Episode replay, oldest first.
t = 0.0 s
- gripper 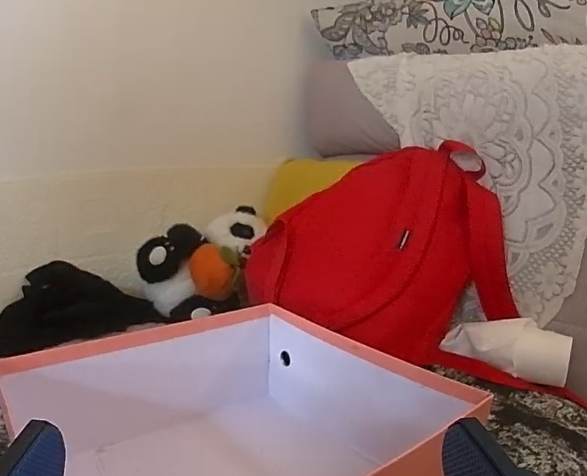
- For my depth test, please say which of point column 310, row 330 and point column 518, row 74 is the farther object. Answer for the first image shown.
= point column 518, row 74
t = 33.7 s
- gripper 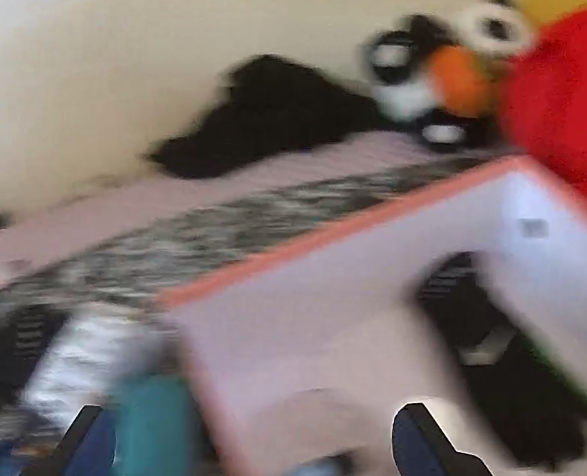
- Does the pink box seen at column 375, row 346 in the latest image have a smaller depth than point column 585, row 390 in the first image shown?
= Yep
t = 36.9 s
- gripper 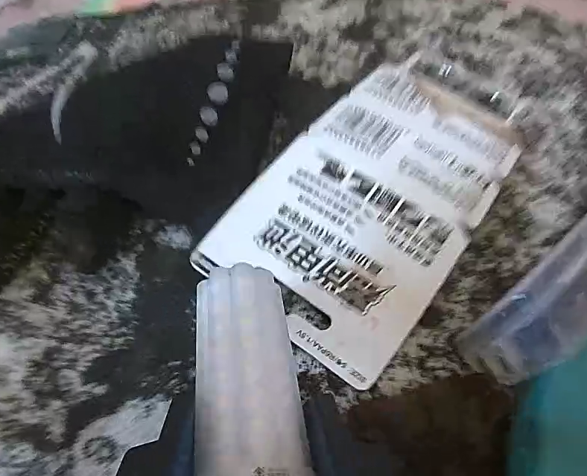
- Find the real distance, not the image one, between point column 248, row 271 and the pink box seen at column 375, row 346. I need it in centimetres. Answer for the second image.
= 14.5
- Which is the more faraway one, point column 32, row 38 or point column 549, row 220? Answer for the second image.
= point column 32, row 38
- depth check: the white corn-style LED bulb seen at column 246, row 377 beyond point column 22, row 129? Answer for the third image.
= Nope
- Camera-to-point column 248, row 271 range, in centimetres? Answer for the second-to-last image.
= 31.7
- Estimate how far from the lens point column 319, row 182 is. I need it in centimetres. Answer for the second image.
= 59.3
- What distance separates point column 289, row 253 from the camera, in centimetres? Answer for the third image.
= 16.2
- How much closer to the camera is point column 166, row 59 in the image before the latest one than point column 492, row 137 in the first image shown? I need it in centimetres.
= 9.8
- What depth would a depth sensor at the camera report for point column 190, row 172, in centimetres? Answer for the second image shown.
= 65.9
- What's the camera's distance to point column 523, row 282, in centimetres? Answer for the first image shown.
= 71.7
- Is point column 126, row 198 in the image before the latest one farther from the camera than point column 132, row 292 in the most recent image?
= Yep
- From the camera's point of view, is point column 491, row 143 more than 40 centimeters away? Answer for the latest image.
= Nope
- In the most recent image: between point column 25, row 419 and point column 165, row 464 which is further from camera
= point column 25, row 419
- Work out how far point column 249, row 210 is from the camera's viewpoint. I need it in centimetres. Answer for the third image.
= 17.2
